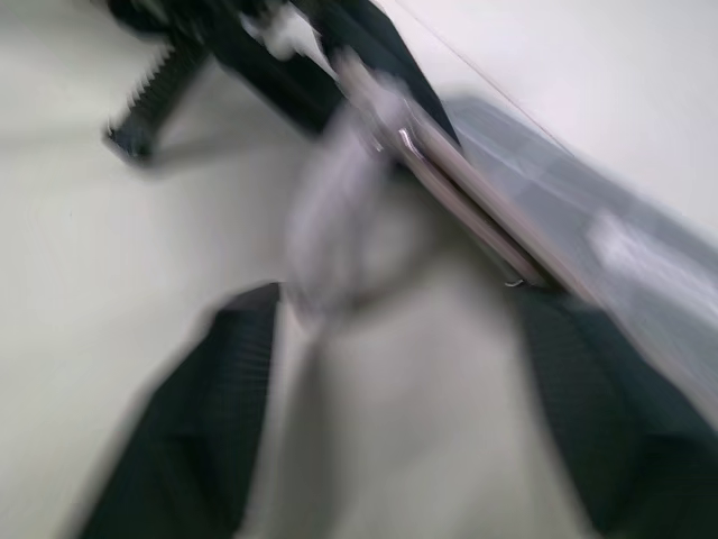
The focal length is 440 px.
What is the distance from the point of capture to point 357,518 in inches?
3.86

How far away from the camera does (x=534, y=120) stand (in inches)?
9.76

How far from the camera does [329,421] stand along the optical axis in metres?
0.112

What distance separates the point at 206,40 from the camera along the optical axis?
5.45 inches

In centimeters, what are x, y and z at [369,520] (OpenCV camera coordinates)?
(0.4, 5.6, 9.8)

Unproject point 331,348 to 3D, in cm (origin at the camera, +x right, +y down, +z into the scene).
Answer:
(-0.6, 2.2, 12.5)

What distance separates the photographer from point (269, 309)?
92mm

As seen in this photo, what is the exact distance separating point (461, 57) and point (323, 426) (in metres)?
0.249

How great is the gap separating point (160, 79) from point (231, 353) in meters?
0.116

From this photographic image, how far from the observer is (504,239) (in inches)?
3.81

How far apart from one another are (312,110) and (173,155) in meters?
0.060

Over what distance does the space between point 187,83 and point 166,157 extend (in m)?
0.027

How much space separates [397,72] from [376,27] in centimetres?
1.4

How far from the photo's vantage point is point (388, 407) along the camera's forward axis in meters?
0.118

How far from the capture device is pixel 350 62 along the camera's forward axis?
119mm

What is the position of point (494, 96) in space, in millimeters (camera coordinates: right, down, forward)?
(81, -100, 255)

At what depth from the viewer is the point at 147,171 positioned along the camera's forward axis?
0.154 m

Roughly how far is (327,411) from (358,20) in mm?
104
